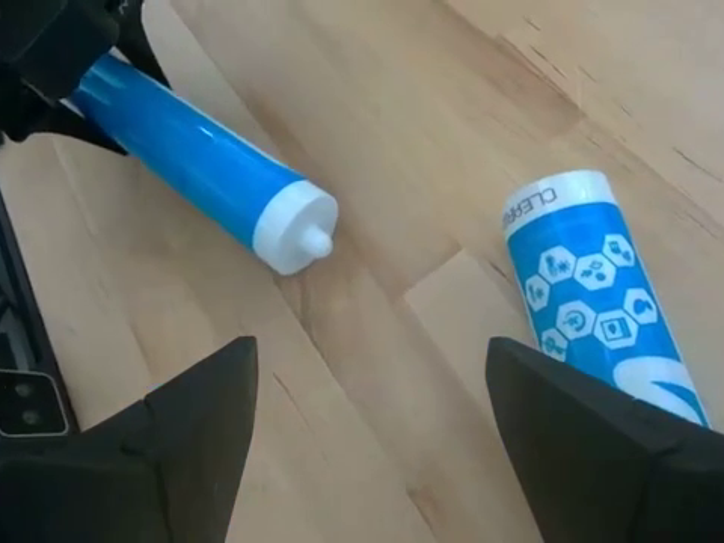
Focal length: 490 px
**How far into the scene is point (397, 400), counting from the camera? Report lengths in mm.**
239 millimetres.

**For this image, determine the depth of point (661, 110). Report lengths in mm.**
251 millimetres.

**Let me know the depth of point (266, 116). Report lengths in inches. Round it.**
13 inches.

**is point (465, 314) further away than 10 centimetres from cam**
Yes.

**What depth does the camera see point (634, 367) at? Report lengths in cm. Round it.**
18 centimetres.

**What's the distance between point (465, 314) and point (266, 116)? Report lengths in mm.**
183 millimetres.

